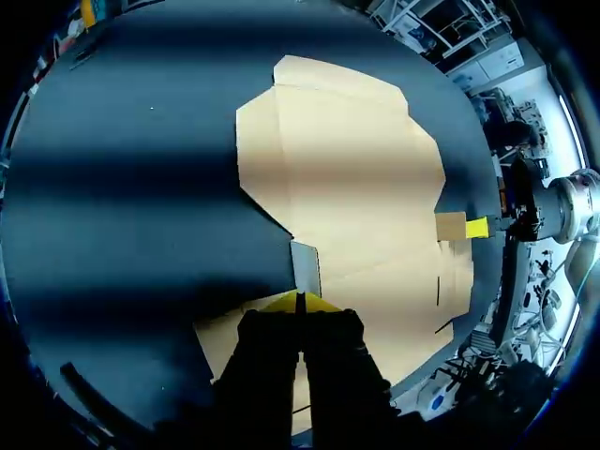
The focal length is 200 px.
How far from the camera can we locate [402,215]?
0.185 metres

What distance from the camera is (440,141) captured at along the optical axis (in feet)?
0.790

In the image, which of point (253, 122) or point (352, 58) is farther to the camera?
point (352, 58)

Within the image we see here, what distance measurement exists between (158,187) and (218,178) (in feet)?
0.154

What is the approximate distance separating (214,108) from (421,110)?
11.39 inches

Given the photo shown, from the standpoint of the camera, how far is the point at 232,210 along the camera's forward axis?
0.434ft

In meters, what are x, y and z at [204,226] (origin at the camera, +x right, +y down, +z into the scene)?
(-0.066, 0.004, 0.125)

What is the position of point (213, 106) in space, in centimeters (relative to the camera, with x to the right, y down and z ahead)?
(-7.2, -9.3, 13.1)

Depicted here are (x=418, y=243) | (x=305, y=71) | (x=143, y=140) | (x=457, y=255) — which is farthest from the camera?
(x=457, y=255)

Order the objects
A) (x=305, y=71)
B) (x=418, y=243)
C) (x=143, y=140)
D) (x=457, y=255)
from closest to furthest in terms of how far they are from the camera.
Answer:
(x=143, y=140) → (x=305, y=71) → (x=418, y=243) → (x=457, y=255)

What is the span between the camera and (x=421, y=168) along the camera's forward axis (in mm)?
205

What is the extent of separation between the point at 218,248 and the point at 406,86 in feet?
1.110

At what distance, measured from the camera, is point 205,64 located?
5.09 inches

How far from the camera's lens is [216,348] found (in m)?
0.115

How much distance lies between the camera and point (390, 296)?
0.173 m

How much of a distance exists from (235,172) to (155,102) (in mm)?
105

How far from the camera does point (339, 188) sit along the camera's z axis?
161 mm

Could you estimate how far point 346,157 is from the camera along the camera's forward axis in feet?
0.544

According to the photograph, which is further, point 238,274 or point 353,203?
point 353,203

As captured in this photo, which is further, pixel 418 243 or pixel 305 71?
pixel 418 243

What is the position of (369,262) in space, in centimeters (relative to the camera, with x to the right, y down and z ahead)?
(6.0, 3.8, 16.6)

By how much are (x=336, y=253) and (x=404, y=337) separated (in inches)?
5.81

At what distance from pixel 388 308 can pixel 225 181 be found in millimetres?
188
